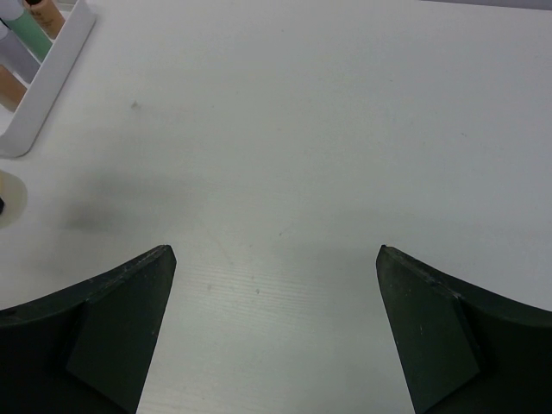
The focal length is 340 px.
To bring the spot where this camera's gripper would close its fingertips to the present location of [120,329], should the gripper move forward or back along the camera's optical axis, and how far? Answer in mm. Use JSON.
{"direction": "back", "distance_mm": 49}

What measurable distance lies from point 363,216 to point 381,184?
0.154ft

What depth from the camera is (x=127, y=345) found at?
0.105 m

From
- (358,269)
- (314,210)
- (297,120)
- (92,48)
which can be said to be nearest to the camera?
(358,269)

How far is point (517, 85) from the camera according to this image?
44.4 cm

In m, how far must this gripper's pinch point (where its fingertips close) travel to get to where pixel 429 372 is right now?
0.074

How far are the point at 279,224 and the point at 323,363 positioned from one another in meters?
0.151

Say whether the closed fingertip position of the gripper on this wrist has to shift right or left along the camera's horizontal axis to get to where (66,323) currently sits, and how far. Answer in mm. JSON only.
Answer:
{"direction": "left", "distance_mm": 46}

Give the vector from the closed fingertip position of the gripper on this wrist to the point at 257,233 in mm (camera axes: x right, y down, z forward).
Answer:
(-18, 10, 236)

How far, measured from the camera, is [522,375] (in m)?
0.060

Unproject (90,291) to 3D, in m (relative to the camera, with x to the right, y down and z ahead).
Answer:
(-0.050, 0.024, 0.092)

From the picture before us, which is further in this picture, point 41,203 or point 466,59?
point 466,59

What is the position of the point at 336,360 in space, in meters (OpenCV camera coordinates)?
(0.063, 0.152, 0.332)

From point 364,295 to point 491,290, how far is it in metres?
0.132

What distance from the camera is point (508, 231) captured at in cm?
37.1

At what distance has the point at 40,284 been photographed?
0.375 meters

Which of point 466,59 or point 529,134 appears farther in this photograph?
point 466,59

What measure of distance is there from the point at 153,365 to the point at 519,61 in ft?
1.946

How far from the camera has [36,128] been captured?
0.447 m

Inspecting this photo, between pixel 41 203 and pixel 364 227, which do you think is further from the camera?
pixel 41 203

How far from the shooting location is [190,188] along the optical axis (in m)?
0.411

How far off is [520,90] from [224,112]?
1.283 feet

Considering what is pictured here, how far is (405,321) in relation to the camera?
0.114 m

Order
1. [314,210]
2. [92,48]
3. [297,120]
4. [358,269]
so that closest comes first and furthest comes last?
[358,269] → [314,210] → [297,120] → [92,48]

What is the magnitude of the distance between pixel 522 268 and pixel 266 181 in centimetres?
29.3

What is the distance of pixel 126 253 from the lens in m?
0.384

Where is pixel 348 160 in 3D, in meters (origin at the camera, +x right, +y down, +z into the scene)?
(0.092, -0.055, 0.414)
